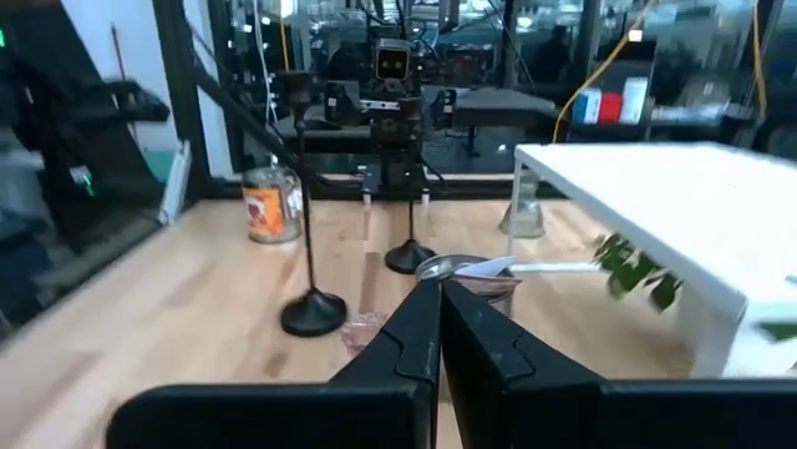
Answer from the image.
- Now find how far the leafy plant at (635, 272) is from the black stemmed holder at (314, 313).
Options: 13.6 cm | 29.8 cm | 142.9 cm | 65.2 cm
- 29.8 cm
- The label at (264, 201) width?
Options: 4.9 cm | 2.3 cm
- 4.9 cm
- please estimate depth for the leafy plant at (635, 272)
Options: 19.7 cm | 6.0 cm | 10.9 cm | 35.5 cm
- 35.5 cm
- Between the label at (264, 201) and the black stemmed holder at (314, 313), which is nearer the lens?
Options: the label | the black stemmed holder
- the black stemmed holder
